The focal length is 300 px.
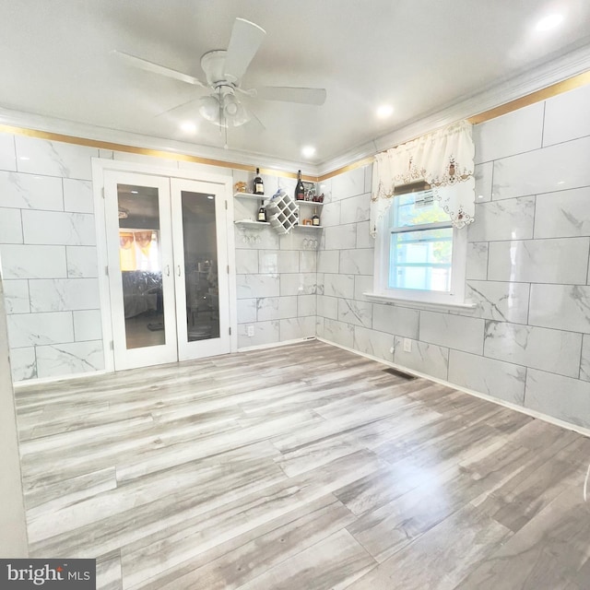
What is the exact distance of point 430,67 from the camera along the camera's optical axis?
2.06 m

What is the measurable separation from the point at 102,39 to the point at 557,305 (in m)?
3.38

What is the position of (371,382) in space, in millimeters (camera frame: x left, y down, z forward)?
(-731, 837, 2871)

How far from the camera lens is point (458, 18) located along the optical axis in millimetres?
1645

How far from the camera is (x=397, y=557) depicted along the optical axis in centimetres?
119

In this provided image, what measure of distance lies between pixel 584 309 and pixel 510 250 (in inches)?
23.8

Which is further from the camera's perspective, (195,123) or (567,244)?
(195,123)

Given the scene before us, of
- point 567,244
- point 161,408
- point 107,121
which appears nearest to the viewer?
point 567,244

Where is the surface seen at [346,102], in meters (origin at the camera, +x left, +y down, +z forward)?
(-0.43, -1.61, 2.51)

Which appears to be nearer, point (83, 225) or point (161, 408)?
point (161, 408)

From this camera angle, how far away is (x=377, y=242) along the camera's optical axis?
338 centimetres

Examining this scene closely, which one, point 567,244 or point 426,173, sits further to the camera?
point 426,173

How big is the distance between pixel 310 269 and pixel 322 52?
270 centimetres

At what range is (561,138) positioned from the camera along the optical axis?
2.01m

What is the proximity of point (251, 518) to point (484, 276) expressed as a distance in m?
2.39

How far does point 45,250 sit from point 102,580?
110 inches

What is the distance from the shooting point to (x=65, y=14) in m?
1.59

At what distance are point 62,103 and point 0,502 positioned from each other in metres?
3.10

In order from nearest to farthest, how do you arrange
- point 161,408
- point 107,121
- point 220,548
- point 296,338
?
point 220,548, point 161,408, point 107,121, point 296,338

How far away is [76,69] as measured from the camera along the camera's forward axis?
204 centimetres

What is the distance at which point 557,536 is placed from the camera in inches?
50.1

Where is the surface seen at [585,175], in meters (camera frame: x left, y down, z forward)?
(-1.87, -0.77, 1.92)

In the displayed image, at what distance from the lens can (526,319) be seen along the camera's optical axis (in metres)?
2.22
